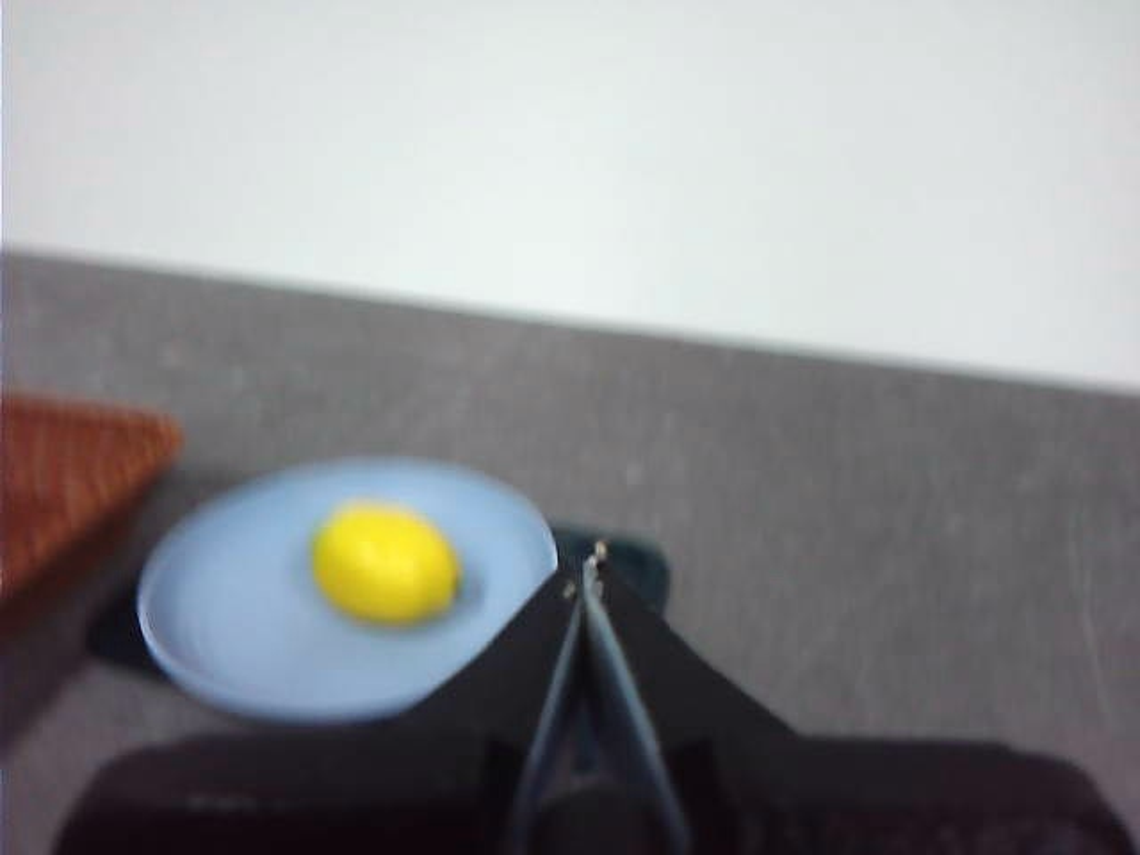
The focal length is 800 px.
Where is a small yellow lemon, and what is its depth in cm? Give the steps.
Position in the image: (387, 563)
Edge pixels: (312, 564), (458, 564)
Size in the image = 458 - 312 = 146 px
Actual size ≈ 6.8 cm
Distance = focal length * actual size / size in the image = 800 * 6.8 / 146 = 37.3 cm
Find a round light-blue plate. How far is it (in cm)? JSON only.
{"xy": [216, 615], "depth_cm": 39.3}
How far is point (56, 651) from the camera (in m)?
0.38
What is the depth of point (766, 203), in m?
0.71
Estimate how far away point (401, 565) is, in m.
0.38
